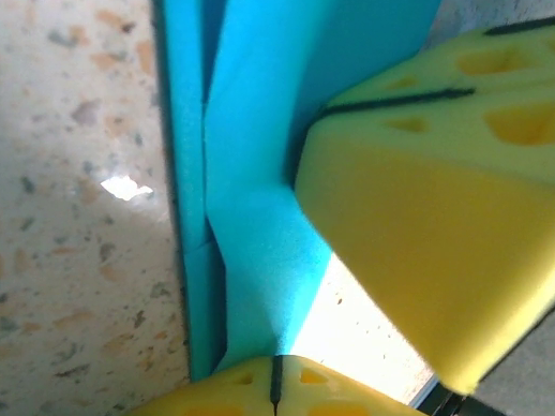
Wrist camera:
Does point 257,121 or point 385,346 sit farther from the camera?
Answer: point 385,346
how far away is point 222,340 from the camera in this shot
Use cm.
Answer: 7.4 centimeters
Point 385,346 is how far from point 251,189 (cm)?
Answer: 12.5 centimeters
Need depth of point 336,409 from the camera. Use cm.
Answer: 6.8 centimeters
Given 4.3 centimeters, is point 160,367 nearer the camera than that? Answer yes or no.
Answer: no
